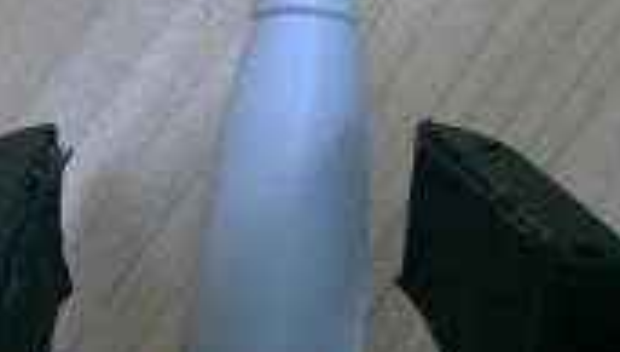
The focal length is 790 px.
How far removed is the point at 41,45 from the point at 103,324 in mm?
48

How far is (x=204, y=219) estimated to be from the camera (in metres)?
0.12

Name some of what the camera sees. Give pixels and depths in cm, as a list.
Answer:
- toothbrush (284, 252): 11.5 cm

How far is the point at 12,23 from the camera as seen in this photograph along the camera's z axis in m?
0.13

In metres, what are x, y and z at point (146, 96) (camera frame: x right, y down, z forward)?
(-0.027, -0.013, 0.129)

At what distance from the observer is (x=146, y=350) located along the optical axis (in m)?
0.13

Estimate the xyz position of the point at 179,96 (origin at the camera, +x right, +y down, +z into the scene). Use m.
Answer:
(-0.022, -0.013, 0.130)

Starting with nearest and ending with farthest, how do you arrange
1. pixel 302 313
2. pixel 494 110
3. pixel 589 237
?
pixel 589 237
pixel 302 313
pixel 494 110

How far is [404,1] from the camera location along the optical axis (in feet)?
0.45

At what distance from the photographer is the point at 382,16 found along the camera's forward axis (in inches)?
5.36

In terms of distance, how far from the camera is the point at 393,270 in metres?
0.13

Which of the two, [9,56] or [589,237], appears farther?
[9,56]

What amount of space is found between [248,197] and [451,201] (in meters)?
0.04

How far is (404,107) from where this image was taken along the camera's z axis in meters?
0.14

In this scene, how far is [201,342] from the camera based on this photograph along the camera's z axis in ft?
0.39

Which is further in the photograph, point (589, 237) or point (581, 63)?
point (581, 63)

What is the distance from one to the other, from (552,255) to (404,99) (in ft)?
0.21
